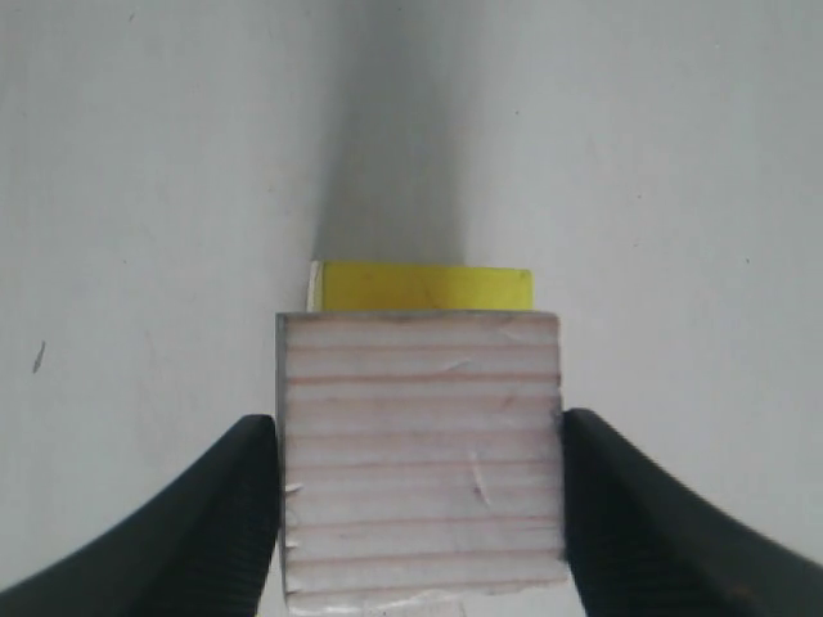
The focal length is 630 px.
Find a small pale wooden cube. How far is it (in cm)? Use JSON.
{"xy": [418, 417], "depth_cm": 10.9}
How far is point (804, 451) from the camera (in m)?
0.344
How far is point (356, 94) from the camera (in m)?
0.324
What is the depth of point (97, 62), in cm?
30.6
